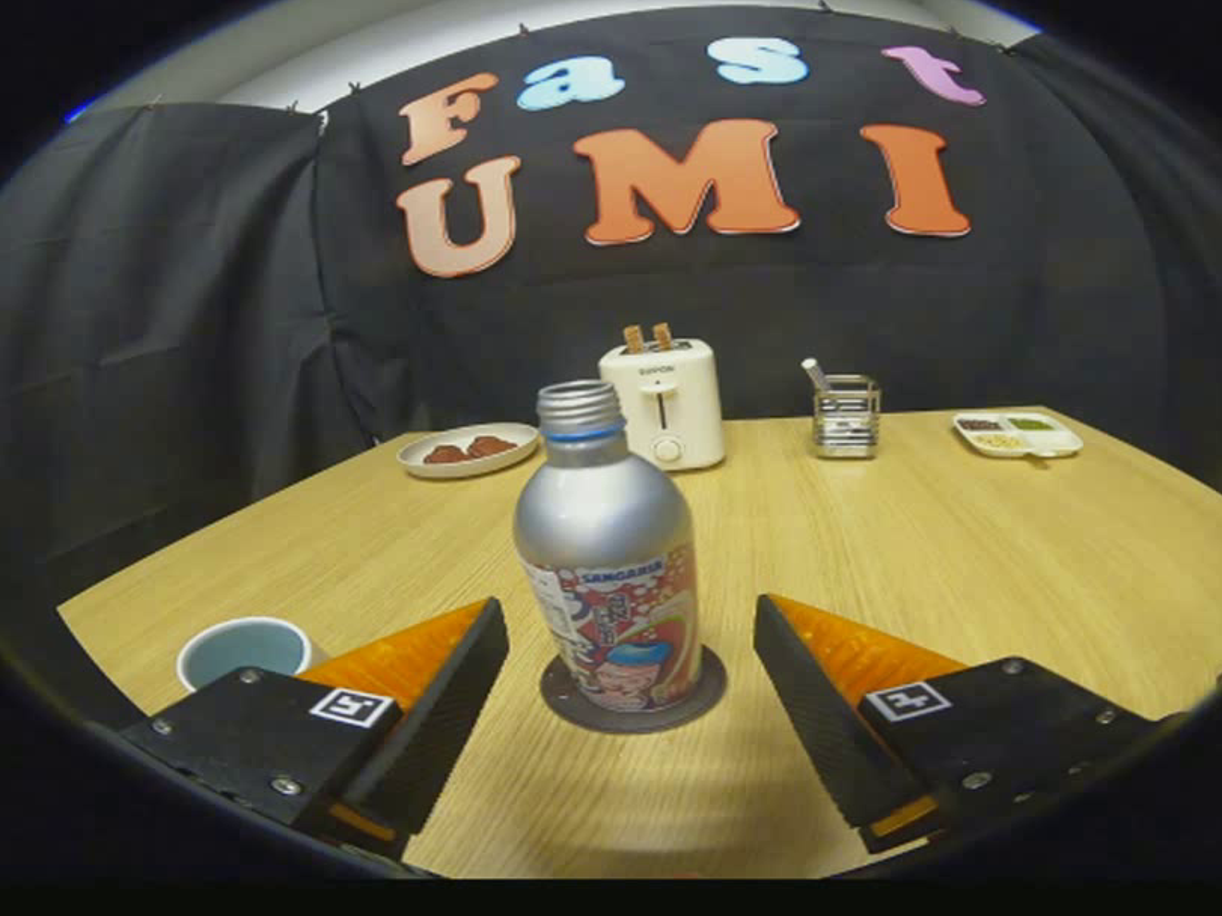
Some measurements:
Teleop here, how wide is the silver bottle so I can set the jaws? Somewhere near 6.9 centimetres.
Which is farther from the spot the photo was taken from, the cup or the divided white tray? It's the divided white tray.
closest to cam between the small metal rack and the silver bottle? The silver bottle is in front.
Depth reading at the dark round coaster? It's roughly 20.6 centimetres from the lens.
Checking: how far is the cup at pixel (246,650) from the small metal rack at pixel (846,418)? 61.0 centimetres or so.
